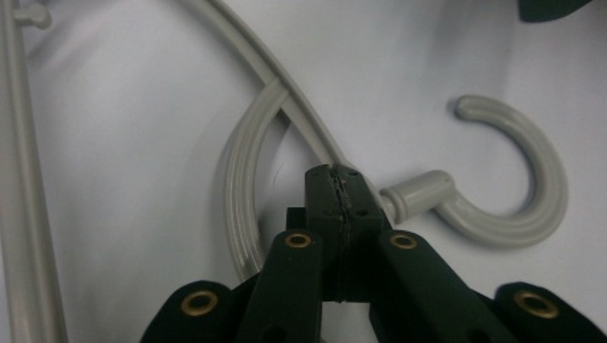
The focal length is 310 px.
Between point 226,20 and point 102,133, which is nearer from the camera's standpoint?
point 102,133

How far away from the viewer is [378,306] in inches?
2.83

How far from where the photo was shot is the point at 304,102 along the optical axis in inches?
4.47

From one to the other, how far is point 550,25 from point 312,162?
164 mm

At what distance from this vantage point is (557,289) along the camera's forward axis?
4.57 inches

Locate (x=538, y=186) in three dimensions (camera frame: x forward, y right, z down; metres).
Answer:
(0.130, 0.100, 0.006)

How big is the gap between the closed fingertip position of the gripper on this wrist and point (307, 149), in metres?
0.02

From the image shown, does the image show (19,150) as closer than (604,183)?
Yes

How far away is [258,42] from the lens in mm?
136

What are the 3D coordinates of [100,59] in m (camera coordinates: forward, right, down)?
(0.139, -0.092, -0.051)

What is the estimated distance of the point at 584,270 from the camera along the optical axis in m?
0.12

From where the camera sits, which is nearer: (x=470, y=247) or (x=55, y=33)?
(x=470, y=247)

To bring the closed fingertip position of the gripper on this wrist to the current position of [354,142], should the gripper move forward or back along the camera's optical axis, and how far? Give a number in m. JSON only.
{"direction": "forward", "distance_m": 0.019}

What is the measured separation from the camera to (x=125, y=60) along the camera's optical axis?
14.0cm

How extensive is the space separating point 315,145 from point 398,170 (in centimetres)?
4.2

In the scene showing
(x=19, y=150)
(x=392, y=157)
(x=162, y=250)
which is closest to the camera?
(x=19, y=150)

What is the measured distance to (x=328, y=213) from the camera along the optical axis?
8.0 cm

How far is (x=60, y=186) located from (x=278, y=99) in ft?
0.29

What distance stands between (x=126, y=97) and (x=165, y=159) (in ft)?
0.12

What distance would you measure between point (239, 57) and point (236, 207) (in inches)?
3.34

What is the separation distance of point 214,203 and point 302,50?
0.09 m

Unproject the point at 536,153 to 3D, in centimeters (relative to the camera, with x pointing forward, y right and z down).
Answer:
(13.7, 10.3, -0.8)

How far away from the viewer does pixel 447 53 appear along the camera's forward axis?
157mm

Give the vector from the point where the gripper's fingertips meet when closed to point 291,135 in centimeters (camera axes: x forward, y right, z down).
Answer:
(0.4, -1.4, -2.1)

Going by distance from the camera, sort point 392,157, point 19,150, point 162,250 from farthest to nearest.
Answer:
point 392,157 → point 162,250 → point 19,150

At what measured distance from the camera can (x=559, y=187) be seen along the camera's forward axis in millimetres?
132

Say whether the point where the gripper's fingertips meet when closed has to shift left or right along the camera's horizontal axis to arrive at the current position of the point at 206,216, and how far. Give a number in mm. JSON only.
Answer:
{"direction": "left", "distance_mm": 45}
